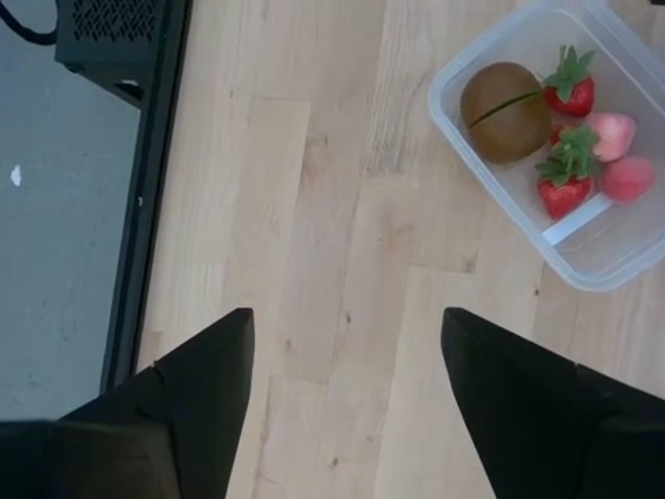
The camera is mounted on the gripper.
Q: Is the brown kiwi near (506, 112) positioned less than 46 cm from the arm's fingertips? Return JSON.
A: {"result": true}
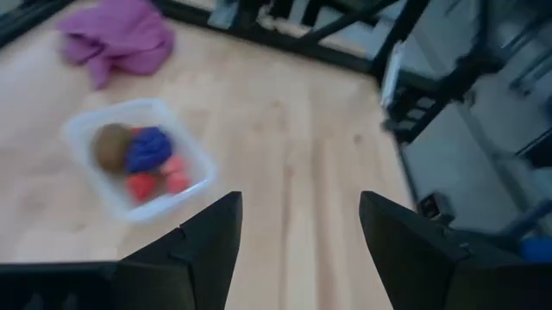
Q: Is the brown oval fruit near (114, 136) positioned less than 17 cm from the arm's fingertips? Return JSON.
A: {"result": false}
